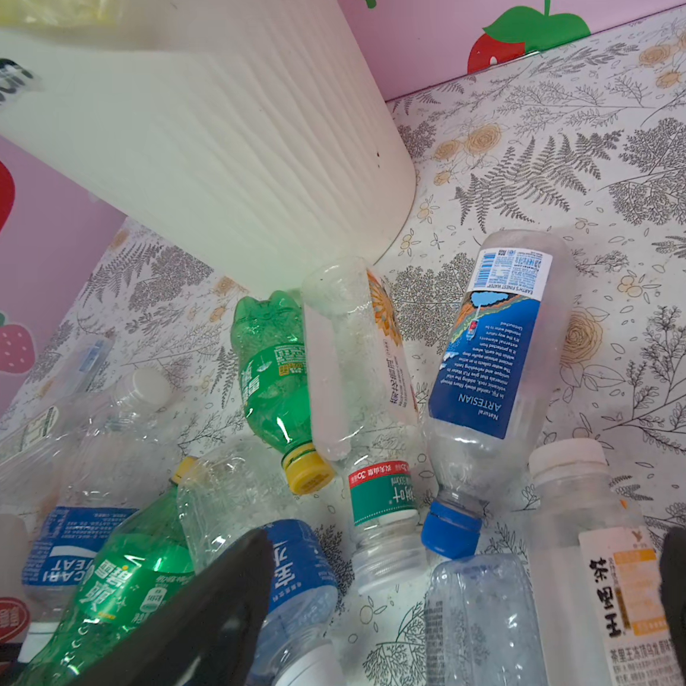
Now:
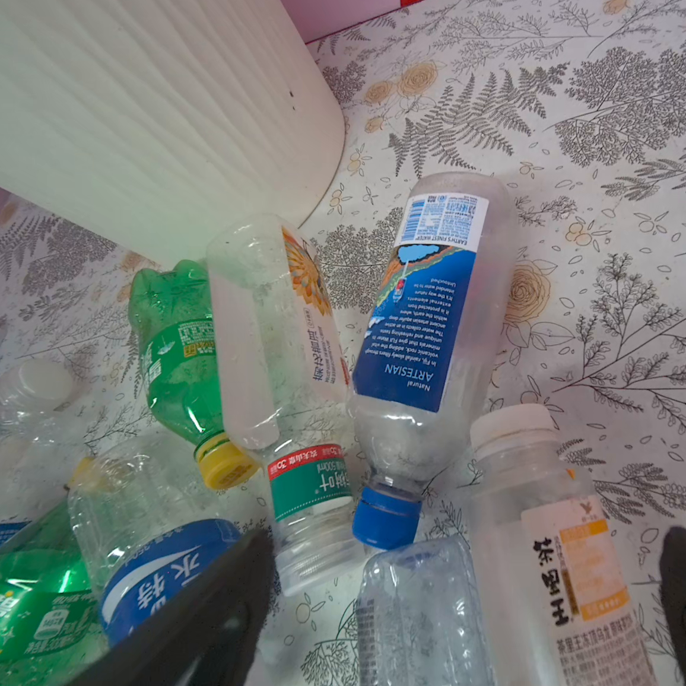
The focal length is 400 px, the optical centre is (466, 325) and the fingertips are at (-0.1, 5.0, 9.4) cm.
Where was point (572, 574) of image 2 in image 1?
[624, 593]
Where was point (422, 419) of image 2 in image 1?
[489, 444]
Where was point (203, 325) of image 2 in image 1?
[294, 348]
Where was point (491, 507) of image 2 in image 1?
[549, 527]
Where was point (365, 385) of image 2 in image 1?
[440, 411]
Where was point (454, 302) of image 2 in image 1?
[520, 344]
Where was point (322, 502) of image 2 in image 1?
[392, 512]
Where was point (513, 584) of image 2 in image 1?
[568, 599]
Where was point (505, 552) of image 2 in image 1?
[561, 568]
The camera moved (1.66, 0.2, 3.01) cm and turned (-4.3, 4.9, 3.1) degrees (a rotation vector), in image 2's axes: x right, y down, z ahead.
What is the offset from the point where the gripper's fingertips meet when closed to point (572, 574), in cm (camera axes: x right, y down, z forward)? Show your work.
Match in image 1: (624, 593)
Lens distortion: small
Without the rotation = (624, 593) rotated by (4.3, -4.9, -3.1) degrees = (592, 537)
Disparity in y = 537 - 574 = -37 px
Pixels from centre = 537 - 325 = 212 px
Depth = (focal length * move down - pixels from centre * move ahead) / disparity = (400 * 0.2 - 212 * 3.01) / (-37) = (80 - 638.12) / (-37) = -558.12 / (-37) = 15.1 cm
Right of the camera: about 4.0 cm
Down from the camera: about 8.8 cm
Offset = (right, down, depth) - fingertips = (4.0, 8.8, 15.1) - (-0.1, 5.0, 9.4) = (4.1, 3.8, 5.7) cm
Between the fingers? no
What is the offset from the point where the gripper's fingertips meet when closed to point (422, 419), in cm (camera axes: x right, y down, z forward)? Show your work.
Match in image 1: (489, 444)
Lens distortion: small
Without the rotation = (489, 444) rotated by (4.3, -4.9, -3.1) degrees = (460, 411)
Disparity in x = 460 - 422 = 38 px
Pixels from centre = 460 - 466 = -6 px
Depth = (focal length * move right - pixels from centre * move ahead) / disparity = (400 * 1.66 - (-6) * 3.01) / 38 = (664 - (-18.06)) / 38 = 682.06 / 38 = 17.9 cm
Right of the camera: about -2.0 cm
Down from the camera: about 3.9 cm
Offset = (right, down, depth) - fingertips = (-2.0, 3.9, 17.9) - (-0.1, 5.0, 9.4) = (-1.9, -1.1, 8.5) cm
Between the fingers? no
